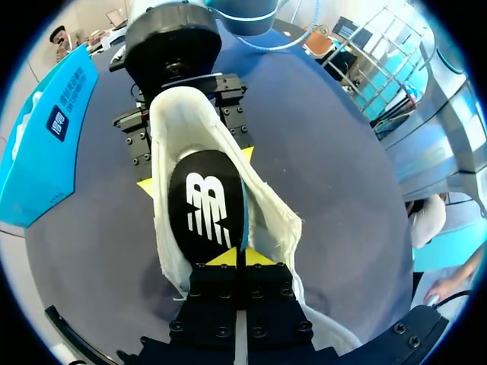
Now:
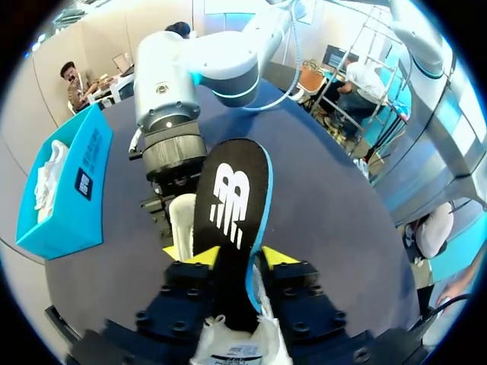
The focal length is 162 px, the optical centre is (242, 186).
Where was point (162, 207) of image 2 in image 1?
[142, 122]
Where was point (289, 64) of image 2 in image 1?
[298, 23]
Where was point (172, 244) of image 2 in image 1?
[150, 174]
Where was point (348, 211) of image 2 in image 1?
[362, 166]
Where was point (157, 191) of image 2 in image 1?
[138, 104]
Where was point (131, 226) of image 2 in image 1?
[107, 166]
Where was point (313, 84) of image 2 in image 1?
[321, 48]
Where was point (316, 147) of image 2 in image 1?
[328, 94]
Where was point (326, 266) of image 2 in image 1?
[341, 222]
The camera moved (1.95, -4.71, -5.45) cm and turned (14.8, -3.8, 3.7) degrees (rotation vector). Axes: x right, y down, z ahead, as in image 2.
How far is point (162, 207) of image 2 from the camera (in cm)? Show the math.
Same point in image 1: (142, 122)
Lens distortion: too large to triangulate
Depth ≈ 19.0 cm
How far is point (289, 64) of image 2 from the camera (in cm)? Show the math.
Same point in image 1: (298, 23)
Lens distortion: too large to triangulate
Depth ≈ 138.3 cm
